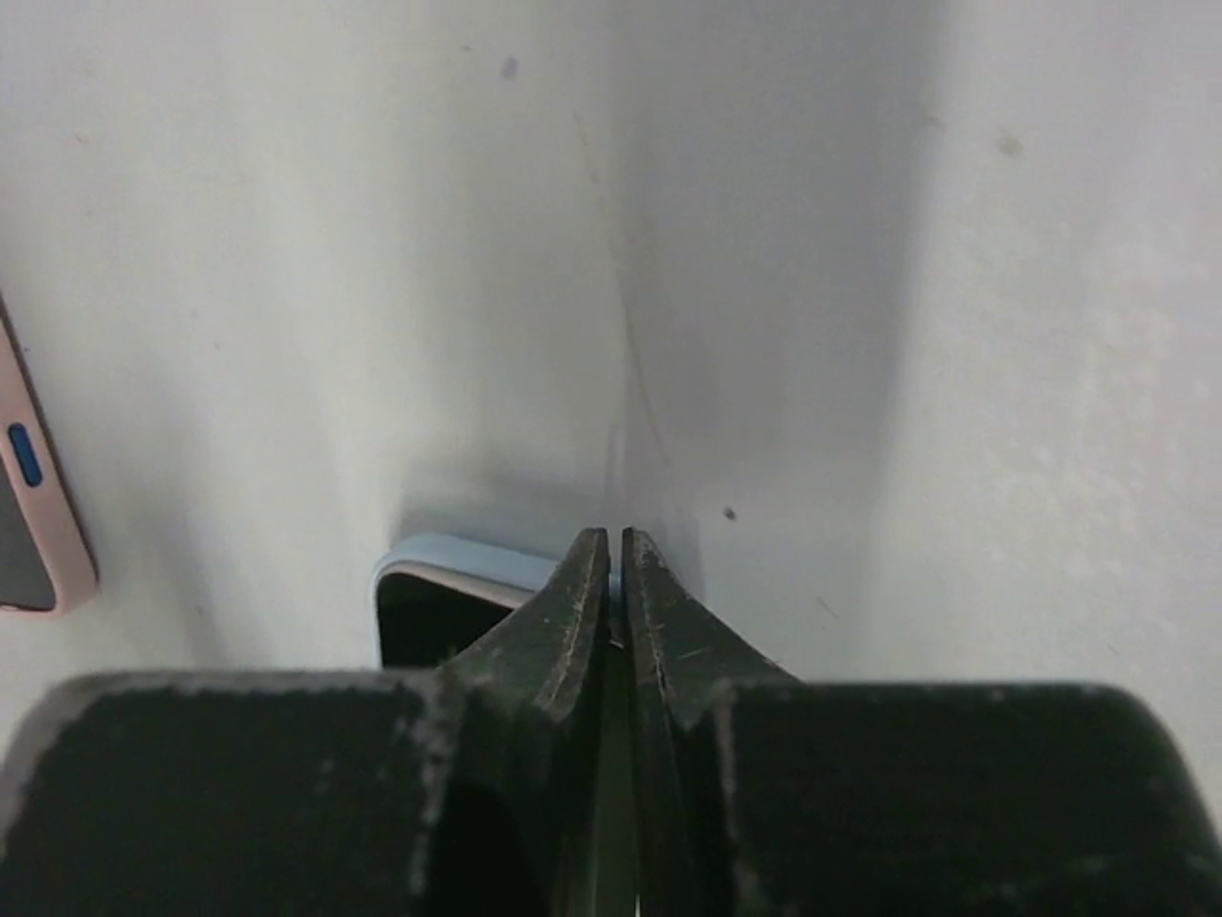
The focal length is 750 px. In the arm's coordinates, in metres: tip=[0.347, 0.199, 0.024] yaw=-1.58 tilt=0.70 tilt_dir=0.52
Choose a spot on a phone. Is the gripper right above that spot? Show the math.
Phone: pixel (48, 577)
Where the gripper would land: (628, 521)
Offset right in the picture ≈ -0.184 m
Offset up in the picture ≈ -0.041 m
Picture right, in the arm's axes = (cos(yaw), sin(yaw)) = (cos(-1.58), sin(-1.58)) = (-0.009, -1.000)
Picture up, in the arm's axes = (-sin(yaw), cos(yaw)) = (1.000, -0.009)
Move = offset right · picture right + offset up · picture up = -0.184 · (-0.009, -1.000) + (-0.041) · (1.000, -0.009) = (-0.039, 0.184) m
Goal = tip + move = (0.347, 0.199) + (-0.039, 0.184) = (0.308, 0.383) m
Distance to move = √((-0.039)² + 0.184²) = 0.188 m
Lined up (within 0.02 m)? 0.188 ≥ 0.02, so no
